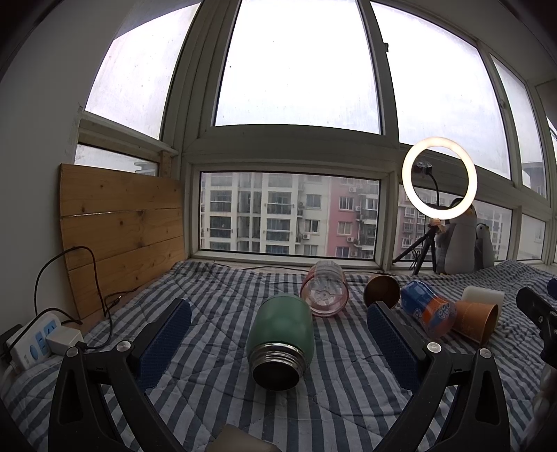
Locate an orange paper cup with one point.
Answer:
(475, 321)

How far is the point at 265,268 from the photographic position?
0.67 metres

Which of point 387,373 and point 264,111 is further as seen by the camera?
point 264,111

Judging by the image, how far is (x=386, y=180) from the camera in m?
0.64

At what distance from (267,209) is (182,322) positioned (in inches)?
25.03

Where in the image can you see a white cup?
(483,296)

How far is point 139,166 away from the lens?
0.48 metres

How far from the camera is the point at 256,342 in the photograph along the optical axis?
0.640 feet

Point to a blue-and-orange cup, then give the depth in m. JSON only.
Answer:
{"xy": [427, 310], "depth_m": 0.265}

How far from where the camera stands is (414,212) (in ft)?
2.17

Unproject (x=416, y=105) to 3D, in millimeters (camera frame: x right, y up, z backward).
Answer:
(540, 518, -597)

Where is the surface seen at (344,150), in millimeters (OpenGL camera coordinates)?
(202, 271, -610)

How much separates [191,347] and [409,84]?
41.56 inches

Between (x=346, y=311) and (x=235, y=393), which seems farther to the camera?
(x=346, y=311)

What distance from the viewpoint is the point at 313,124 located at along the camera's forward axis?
631mm

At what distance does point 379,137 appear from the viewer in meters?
0.60

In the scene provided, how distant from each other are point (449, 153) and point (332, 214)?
53.2cm

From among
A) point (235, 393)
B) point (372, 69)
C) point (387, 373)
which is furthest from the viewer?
point (372, 69)

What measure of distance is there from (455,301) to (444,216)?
277 millimetres

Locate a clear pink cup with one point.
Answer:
(324, 294)

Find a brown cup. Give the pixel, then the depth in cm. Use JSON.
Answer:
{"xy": [382, 291], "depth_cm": 37.2}

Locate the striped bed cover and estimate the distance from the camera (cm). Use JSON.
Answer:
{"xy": [216, 296], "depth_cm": 40.5}

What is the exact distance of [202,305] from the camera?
1.190ft
